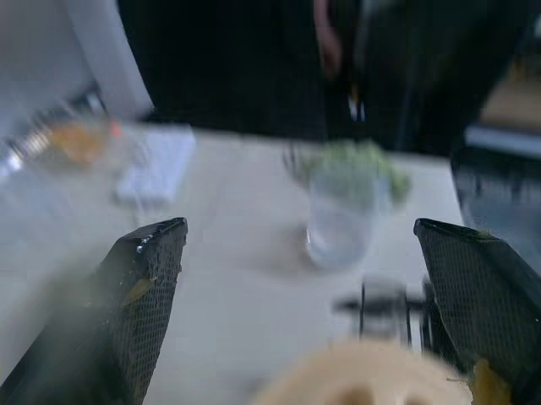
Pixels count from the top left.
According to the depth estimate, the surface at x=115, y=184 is 544 mm from the camera.
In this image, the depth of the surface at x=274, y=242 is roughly 462 mm.
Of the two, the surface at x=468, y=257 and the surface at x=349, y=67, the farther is the surface at x=349, y=67.
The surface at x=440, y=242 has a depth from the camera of 85 mm.
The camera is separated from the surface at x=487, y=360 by 67 mm.
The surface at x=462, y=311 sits 75 mm from the camera.
